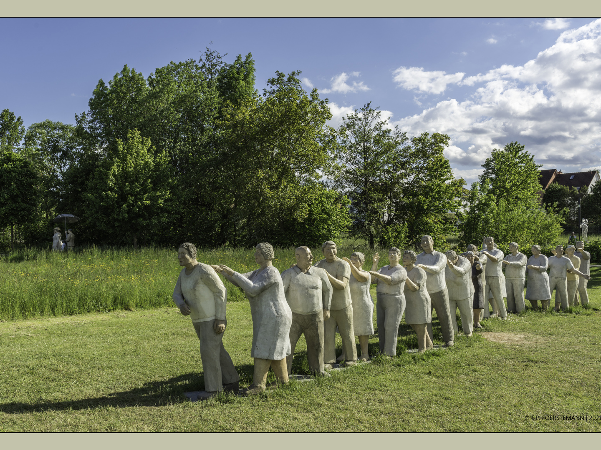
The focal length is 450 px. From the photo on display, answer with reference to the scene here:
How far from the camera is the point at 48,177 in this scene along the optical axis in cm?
2688

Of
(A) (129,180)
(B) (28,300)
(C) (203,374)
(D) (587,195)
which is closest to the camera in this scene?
(C) (203,374)

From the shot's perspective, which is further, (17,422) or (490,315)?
(490,315)

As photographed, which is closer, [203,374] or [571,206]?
[203,374]

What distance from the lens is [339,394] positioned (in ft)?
18.1

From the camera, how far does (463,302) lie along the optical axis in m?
8.97

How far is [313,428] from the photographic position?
14.9ft

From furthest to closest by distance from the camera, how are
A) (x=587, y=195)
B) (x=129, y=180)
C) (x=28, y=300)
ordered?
1. (x=587, y=195)
2. (x=129, y=180)
3. (x=28, y=300)

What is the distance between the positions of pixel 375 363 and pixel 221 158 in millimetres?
21201

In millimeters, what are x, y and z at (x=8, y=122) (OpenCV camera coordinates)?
(-28470, -10025, 42267)

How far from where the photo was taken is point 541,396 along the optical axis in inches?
221

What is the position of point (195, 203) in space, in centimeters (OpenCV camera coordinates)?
(-678, -142, 2855)

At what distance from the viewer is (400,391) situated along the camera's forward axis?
5.69 metres

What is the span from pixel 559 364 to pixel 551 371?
0.46 metres

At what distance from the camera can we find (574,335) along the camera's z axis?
9.03 meters

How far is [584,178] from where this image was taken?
5671cm

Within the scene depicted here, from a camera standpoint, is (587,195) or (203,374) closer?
(203,374)

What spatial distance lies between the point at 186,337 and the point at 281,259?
9.65 metres

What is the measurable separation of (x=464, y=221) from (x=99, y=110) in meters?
23.4

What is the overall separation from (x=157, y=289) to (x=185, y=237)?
14621mm

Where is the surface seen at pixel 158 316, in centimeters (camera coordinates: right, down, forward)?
(-356, 229, 1103)

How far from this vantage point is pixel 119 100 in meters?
27.3

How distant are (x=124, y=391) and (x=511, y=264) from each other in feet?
31.7
